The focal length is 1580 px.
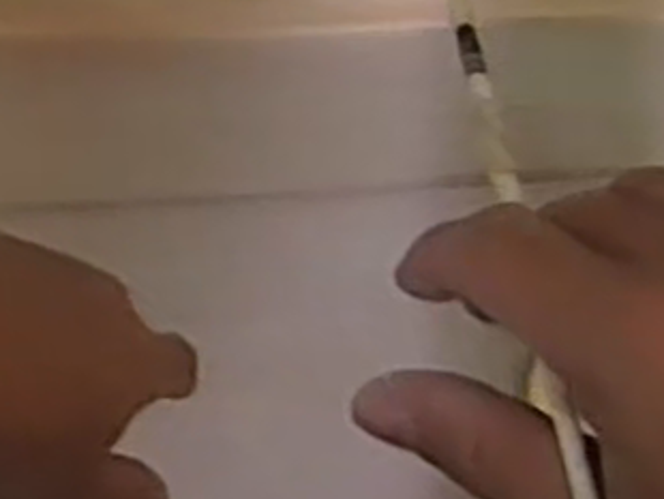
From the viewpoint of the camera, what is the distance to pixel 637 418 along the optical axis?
304mm

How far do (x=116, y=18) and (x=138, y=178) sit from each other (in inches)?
3.42

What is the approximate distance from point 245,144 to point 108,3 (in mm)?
105

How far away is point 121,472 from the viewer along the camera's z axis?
550 mm

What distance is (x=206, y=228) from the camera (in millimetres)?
862

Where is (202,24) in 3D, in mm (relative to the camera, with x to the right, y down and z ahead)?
(-69, -121, 852)

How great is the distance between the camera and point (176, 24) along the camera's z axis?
2.802 feet

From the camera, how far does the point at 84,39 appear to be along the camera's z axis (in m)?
0.857

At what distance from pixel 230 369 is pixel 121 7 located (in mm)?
202

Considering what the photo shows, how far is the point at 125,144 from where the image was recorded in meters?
0.862

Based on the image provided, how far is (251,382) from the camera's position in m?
0.848

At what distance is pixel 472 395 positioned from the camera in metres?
0.339

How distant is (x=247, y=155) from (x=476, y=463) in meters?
0.531

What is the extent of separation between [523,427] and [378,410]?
0.117 ft

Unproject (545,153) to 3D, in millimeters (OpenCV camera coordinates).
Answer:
(119, -54, 875)

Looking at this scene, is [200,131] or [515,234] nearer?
[515,234]

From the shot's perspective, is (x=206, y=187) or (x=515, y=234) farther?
(x=206, y=187)

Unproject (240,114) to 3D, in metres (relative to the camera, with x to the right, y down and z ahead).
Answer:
(-0.049, -0.072, 0.853)

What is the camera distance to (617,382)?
0.306 meters

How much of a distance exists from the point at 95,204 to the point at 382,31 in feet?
0.595
